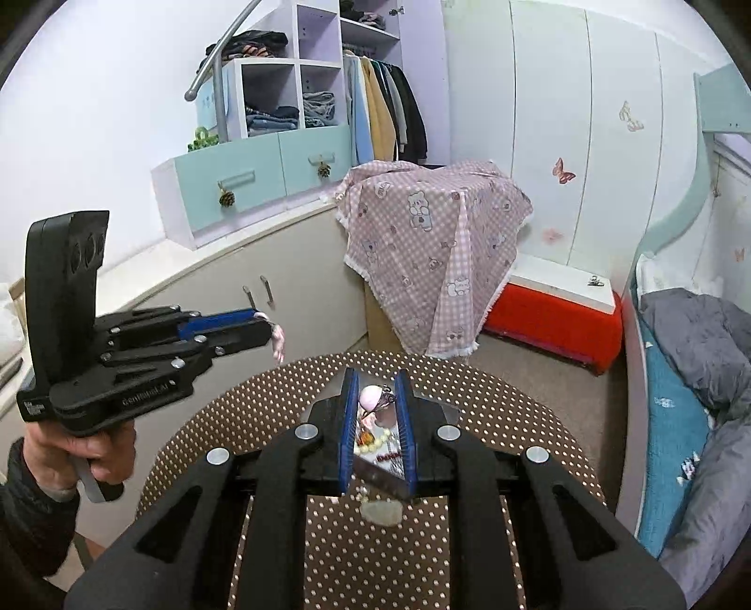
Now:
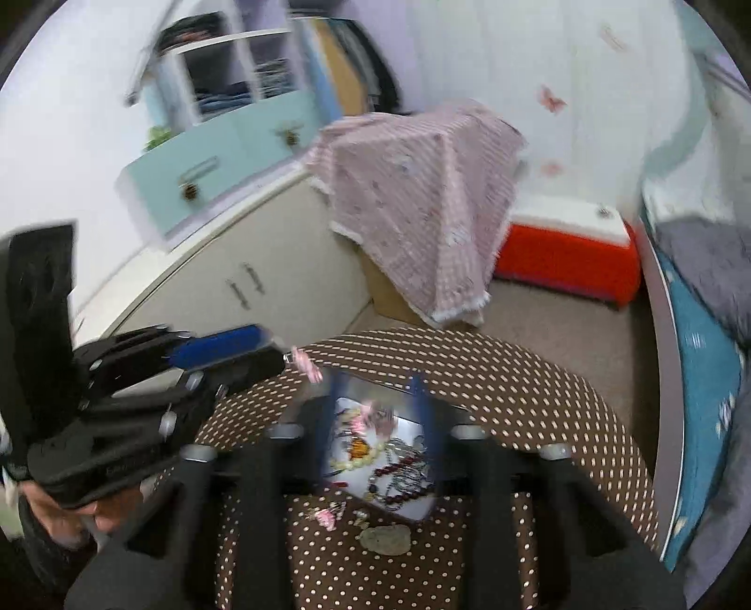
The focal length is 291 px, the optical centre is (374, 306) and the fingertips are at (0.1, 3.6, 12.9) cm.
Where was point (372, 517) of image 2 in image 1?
[371, 493]
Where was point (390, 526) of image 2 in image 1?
[385, 502]
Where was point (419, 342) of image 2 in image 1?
[413, 363]
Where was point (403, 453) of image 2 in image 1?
[400, 444]
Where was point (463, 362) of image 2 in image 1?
[453, 385]
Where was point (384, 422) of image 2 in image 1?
[387, 413]
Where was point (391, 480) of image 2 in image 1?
[390, 466]
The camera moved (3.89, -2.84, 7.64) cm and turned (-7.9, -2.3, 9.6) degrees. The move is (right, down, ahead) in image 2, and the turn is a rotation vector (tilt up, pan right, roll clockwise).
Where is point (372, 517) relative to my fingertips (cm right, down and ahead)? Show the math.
Match in image 1: (371, 493)
Lens distortion: too large to triangulate
Estimated depth ≈ 20.4 cm
Right of the camera ≈ -0.1 cm
Down from the camera ≈ 18.4 cm
From the fingertips = (right, down, depth) - fingertips = (-0.1, 18.4, 20.4) - (0.1, 3.6, 12.9) = (-0.2, 14.8, 7.5) cm
Between the fingers? no
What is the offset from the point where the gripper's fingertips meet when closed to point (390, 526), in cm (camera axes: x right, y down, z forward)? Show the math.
Match in image 1: (385, 502)
Lens distortion: too large to triangulate
Estimated depth ≈ 19.4 cm
Right of the camera ≈ 1.3 cm
Down from the camera ≈ 18.7 cm
From the fingertips = (right, down, depth) - fingertips = (1.3, 18.7, 19.4) - (0.1, 3.6, 12.9) = (1.2, 15.1, 6.5) cm
Between the fingers? no
